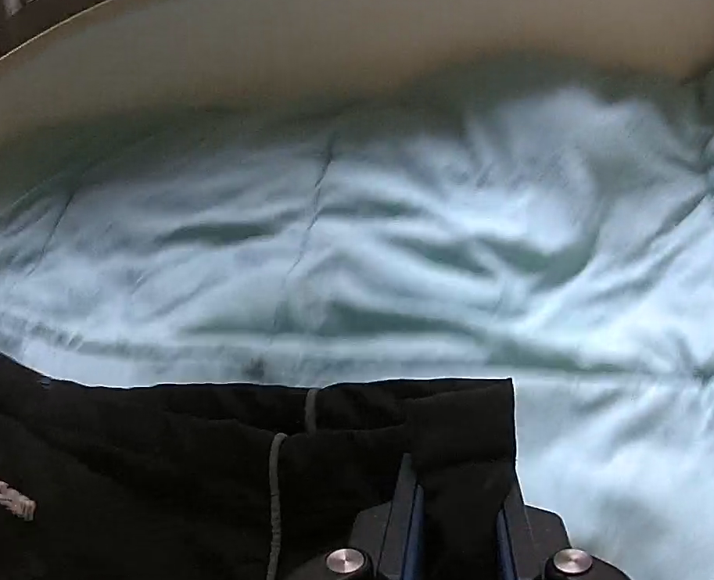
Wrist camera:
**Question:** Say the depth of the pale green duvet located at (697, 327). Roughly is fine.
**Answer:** roughly 10 inches

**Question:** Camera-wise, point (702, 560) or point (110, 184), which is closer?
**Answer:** point (702, 560)

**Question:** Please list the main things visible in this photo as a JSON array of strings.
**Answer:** ["pale blue-green quilted fabric", "black garment with grey piping", "gripper jaws", "beige surface"]

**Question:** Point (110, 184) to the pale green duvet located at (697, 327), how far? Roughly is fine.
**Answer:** roughly 24 inches

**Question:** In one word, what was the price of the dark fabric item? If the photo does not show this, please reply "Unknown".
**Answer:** Unknown

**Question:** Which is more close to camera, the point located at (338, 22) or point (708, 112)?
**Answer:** point (708, 112)

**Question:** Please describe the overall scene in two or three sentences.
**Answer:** A black garment with thin grey piping lies on a wrinkled, pale blue-green quilted fabric. The two dark jaws of a gripper extend from the bottom edge of the view over the garment. A plain beige surface with a curved edge is visible along the top.

